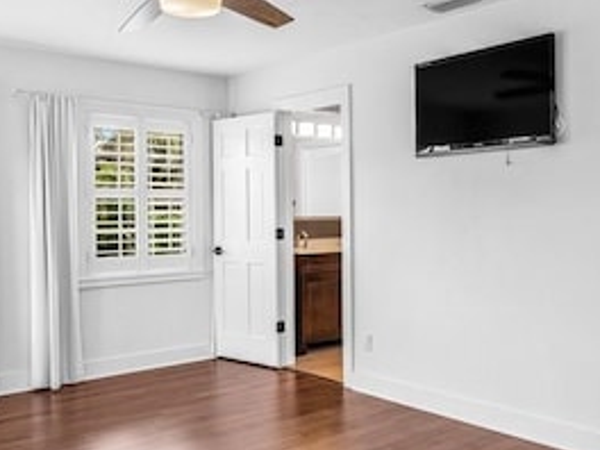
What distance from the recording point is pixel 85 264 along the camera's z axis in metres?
5.64

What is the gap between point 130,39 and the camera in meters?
5.05

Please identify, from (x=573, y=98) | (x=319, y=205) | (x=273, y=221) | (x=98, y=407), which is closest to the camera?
(x=573, y=98)

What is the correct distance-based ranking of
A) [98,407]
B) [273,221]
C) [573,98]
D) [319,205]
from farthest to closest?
[319,205], [273,221], [98,407], [573,98]

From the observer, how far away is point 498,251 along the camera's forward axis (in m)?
4.19

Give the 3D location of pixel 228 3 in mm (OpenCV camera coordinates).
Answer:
(-323, -1011, 3170)

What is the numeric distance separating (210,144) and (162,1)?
3.43m

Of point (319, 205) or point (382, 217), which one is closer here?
point (382, 217)

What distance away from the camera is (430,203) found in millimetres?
4615

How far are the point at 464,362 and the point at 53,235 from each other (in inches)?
124

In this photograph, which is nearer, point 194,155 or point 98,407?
point 98,407

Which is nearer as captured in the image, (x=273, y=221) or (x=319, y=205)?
(x=273, y=221)

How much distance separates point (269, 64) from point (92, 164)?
1.69m

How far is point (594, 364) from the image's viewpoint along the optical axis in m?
3.70

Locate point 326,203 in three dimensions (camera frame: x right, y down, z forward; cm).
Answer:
(31, -25, 795)

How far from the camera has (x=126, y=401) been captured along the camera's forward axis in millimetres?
4938

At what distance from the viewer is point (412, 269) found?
4.76m

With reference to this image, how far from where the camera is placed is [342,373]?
5.58m

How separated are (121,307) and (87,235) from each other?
67 centimetres

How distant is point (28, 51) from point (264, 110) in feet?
6.27

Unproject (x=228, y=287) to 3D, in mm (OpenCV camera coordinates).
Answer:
(-636, 561, 6237)

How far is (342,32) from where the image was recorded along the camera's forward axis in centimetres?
483

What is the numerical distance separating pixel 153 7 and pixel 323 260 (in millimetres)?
3689
